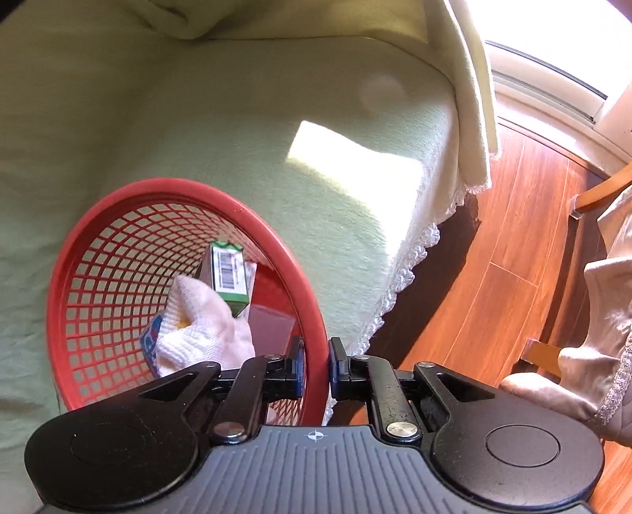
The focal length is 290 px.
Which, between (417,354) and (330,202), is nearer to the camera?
(330,202)

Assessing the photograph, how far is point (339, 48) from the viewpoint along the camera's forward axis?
0.334 metres

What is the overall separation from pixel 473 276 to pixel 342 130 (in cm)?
48.0

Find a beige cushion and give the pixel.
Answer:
[584,355]

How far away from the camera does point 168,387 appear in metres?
0.075

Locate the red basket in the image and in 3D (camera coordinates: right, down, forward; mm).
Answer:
(98, 221), at (-134, -32, 144)

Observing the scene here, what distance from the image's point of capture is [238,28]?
0.384 metres

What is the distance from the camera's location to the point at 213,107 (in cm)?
39.0

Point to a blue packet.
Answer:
(151, 340)

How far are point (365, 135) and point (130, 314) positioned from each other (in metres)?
0.302

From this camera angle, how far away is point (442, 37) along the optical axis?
0.815ft

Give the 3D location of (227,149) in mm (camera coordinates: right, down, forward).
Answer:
(-121, -169, 365)

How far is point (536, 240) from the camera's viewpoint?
56.4 centimetres

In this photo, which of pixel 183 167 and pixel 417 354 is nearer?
pixel 183 167

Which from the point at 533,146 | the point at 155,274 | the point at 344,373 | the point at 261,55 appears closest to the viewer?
the point at 344,373

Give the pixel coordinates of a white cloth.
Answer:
(205, 336)

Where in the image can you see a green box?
(230,276)

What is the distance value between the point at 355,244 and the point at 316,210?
0.056 meters

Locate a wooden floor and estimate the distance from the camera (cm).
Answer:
[505, 276], 58.7 cm

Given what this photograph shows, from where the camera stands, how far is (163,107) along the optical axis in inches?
17.31

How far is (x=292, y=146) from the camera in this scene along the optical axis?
33.3 cm

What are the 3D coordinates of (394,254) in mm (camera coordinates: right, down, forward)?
(87, -21, 324)

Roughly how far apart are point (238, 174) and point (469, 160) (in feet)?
1.189
